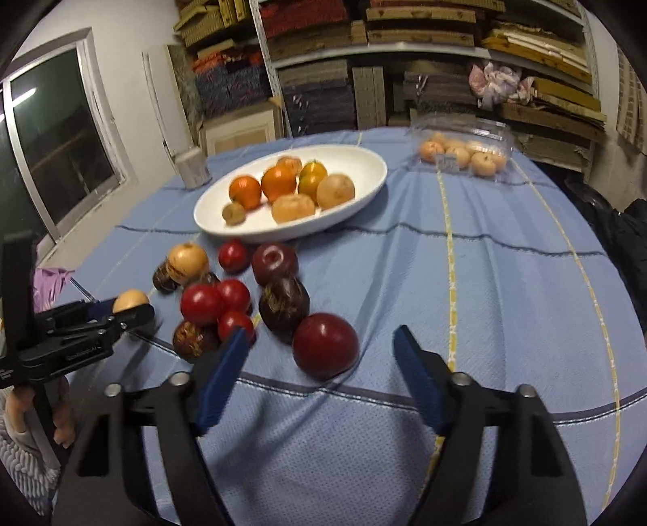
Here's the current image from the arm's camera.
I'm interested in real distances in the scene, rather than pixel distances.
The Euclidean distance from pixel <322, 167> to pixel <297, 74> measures 47.5 inches.
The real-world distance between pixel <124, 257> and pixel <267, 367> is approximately 14.1 inches.
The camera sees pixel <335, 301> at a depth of 7.6 inches.
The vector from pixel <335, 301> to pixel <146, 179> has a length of 61.0 inches.
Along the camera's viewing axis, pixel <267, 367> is 6.3 inches out.
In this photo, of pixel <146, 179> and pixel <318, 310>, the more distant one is pixel <146, 179>.
